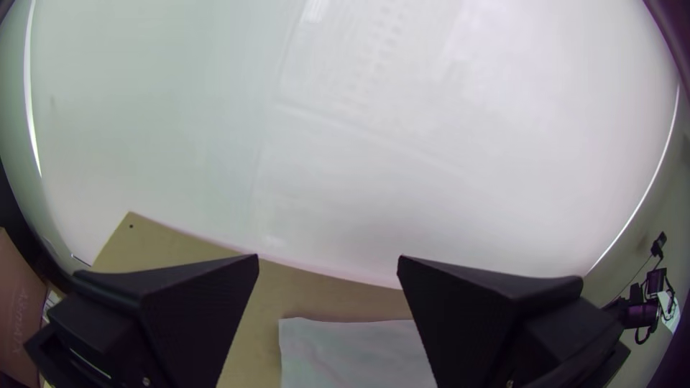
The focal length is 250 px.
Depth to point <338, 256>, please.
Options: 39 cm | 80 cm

39 cm

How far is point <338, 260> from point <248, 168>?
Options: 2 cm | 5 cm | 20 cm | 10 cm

20 cm

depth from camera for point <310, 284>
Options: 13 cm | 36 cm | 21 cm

36 cm

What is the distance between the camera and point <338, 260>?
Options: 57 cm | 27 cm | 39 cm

39 cm

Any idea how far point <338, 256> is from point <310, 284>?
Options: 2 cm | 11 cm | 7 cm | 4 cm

7 cm

